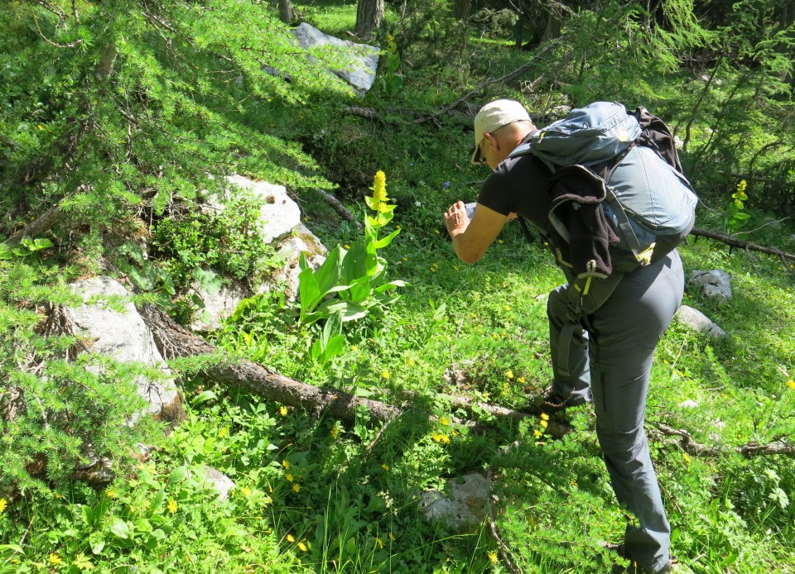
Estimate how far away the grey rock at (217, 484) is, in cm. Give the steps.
Endpoints: (204, 466), (227, 497)
Physical span ≈ 19.2 cm
Span in pixels = √((227 − 204)² + (497 − 466)²) = 39 px
Focal length ≈ 570 px
Distance = focal length × physical span / span in pixels = 570 × 19.2 / 39 = 280.6 cm
